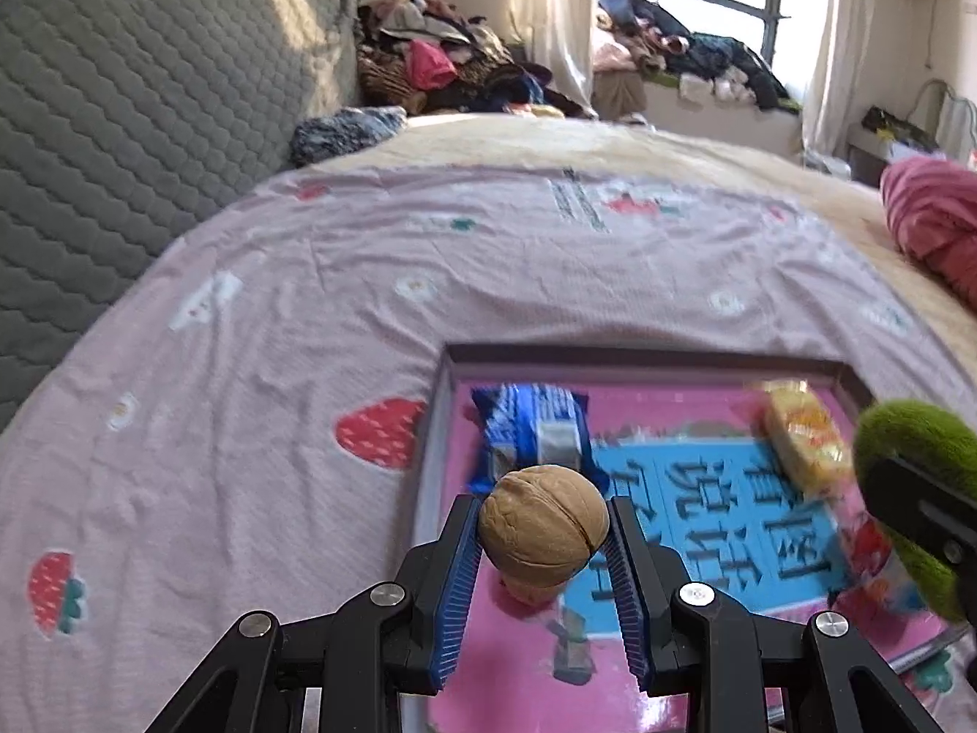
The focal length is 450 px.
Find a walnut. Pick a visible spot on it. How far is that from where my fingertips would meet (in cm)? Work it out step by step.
Where the fingertips would meet: pixel (546, 509), depth ≈ 13.1 cm
Walnut: pixel (541, 527), depth ≈ 10.3 cm
Ahead = object depth - fingertip depth = 10.3 - 13.1 = -2.8 cm
Right of the fingertips ≈ -0.1 cm
Down from the fingertips ≈ -0.3 cm
Straight-line distance = √(ahead² + right² + down²) = √((-2.8)² + (-0.1)² + (-0.3)²) = 2.8 cm
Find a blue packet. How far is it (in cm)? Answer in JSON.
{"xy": [536, 432], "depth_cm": 23.3}
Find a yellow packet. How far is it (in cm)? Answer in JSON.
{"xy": [803, 436], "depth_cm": 24.4}
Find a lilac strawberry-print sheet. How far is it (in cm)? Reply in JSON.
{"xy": [262, 359], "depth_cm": 29.0}
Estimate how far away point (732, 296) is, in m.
0.397
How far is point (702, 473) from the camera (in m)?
0.252
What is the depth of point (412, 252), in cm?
40.9
